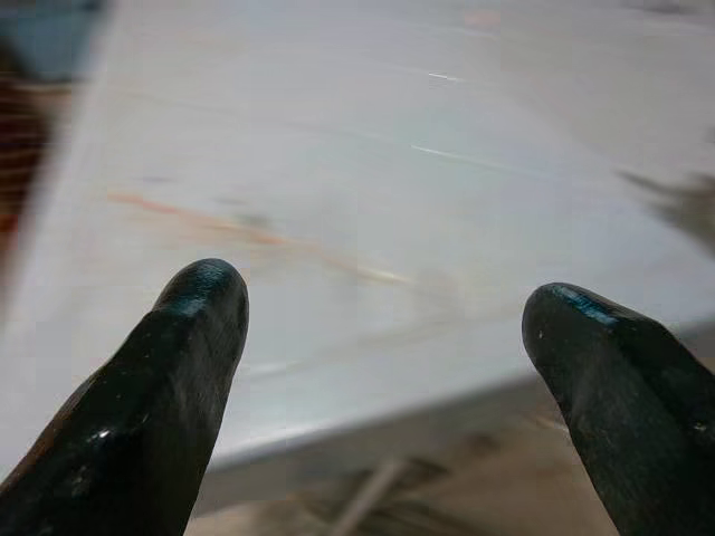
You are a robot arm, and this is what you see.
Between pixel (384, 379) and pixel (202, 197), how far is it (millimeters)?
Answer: Around 156mm.
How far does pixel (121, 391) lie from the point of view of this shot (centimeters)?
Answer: Around 6.0cm.
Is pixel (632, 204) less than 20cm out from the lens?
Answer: Nope.
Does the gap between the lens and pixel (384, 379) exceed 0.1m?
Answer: Yep.
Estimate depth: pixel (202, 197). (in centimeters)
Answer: Around 26.3cm.
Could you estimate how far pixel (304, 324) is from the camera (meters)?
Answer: Around 0.200m.
